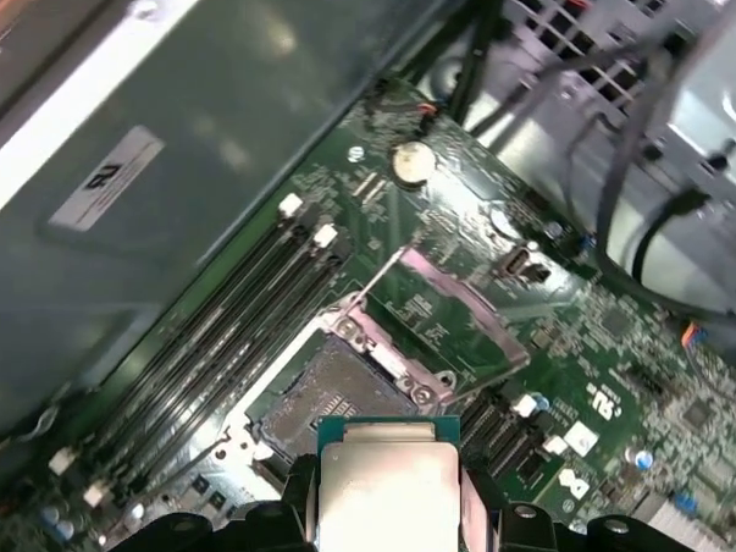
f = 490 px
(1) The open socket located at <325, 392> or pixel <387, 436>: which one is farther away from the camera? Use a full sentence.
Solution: When the open socket located at <325, 392> and pixel <387, 436> are compared by camera distance, the farther is the open socket located at <325, 392>.
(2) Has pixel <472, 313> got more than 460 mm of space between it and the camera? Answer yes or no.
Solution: No.
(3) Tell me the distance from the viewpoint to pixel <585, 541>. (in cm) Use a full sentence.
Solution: Looking through the camera, pixel <585, 541> is about 10.6 cm away.
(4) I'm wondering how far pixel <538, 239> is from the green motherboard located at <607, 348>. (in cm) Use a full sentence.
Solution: The 3D distance between the green motherboard located at <607, 348> and pixel <538, 239> comes to 6.1 cm.
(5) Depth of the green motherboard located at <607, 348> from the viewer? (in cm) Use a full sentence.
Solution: In this image, the depth of the green motherboard located at <607, 348> is roughly 23.1 cm.
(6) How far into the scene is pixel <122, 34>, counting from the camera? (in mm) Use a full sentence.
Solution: Pixel <122, 34> is at a depth of 78 mm.
